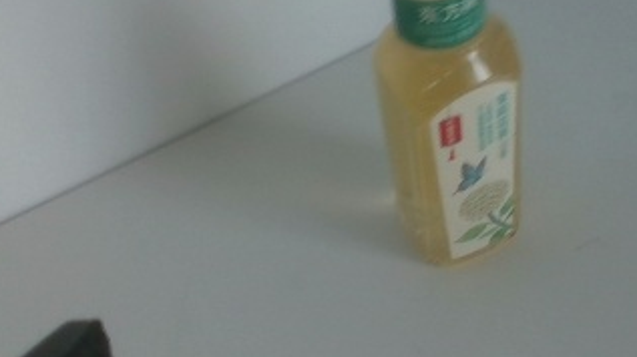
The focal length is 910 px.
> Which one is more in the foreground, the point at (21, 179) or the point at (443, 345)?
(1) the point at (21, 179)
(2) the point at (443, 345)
(2) the point at (443, 345)
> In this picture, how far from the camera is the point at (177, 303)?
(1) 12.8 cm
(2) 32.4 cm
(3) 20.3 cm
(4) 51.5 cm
(4) 51.5 cm
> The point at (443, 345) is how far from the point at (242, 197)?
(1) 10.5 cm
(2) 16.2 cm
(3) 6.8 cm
(2) 16.2 cm
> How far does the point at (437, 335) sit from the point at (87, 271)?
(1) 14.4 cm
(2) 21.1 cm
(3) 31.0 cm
(2) 21.1 cm
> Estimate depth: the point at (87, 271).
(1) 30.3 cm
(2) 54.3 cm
(2) 54.3 cm
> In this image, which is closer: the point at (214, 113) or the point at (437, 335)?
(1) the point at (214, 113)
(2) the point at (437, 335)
(2) the point at (437, 335)
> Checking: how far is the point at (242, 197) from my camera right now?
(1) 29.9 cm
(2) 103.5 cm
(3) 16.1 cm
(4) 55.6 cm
(4) 55.6 cm
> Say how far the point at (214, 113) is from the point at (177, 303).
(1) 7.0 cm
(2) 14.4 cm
(2) 14.4 cm
